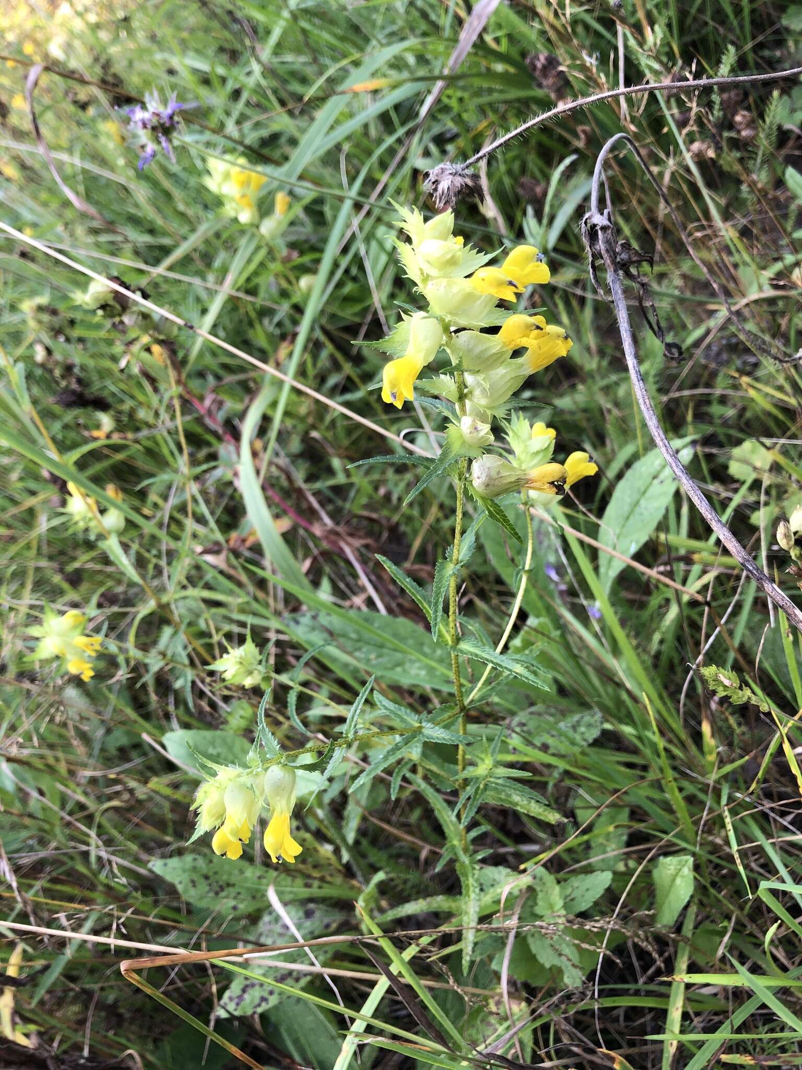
### Whats the length of the tubular yellow flower seen at (280, 813)
[m]
About 0.022 meters

### Roughly how long would you say the pale yellow bud cluster seen at (480, 354) is? [m]
About 0.069 meters

### Can you measure the hairy green stem seen at (455, 592) to the small green leaflet seen at (502, 662)? [m]
About 0.021 meters

### teleop here, will the broad green leaf seen at (242, 883) fit between the pads at 0.01 meters open? True or false?
False

### Which is the more distant of the broad green leaf seen at (242, 883) and the tubular yellow flower seen at (280, 813)?
The broad green leaf

### How wide is the pale yellow bud cluster seen at (480, 354), for grasping purposes? [m]
About 0.041 meters

